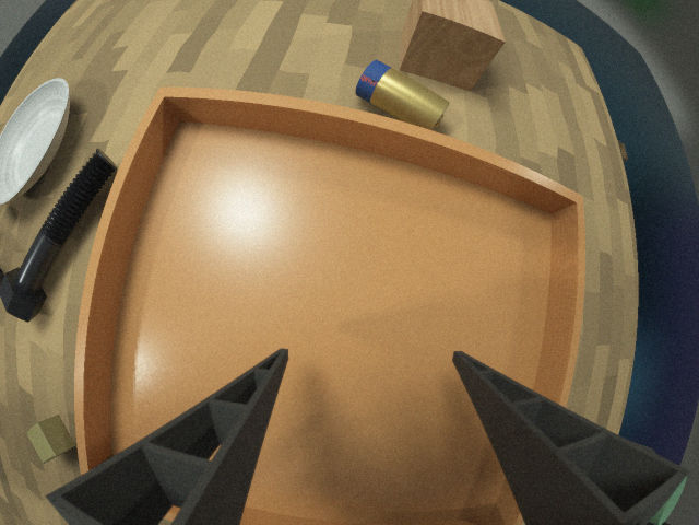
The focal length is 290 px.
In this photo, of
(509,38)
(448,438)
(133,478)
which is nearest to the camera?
(133,478)

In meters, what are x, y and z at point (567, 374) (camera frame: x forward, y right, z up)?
(0.123, 0.121, -0.062)

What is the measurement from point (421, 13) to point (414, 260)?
0.142m

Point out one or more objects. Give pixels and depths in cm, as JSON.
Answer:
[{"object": "battery", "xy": [401, 95], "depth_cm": 14.0}, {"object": "tray", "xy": [332, 284], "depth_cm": 14.1}, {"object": "bolt", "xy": [52, 240], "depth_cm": 10.7}, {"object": "bowl", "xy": [42, 142], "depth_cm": 12.7}, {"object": "block", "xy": [64, 431], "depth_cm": 10.4}, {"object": "cube", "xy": [450, 41], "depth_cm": 13.5}]

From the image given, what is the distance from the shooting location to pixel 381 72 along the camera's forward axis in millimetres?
138

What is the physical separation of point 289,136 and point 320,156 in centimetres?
2.2

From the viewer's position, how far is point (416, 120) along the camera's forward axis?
0.147 metres

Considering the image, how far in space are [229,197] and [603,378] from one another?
29.2 cm

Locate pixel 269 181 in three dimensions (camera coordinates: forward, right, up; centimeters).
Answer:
(14.5, -4.2, 4.2)

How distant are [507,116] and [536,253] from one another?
10.4 centimetres

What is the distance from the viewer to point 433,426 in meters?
0.136

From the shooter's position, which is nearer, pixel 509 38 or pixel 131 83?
pixel 131 83

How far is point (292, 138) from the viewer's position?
150 millimetres

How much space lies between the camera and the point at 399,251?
14.7 cm

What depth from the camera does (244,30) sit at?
0.535 feet

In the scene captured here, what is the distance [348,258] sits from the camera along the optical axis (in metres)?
0.144

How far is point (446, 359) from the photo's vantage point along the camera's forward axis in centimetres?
14.2

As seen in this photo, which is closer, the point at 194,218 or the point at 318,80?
the point at 194,218
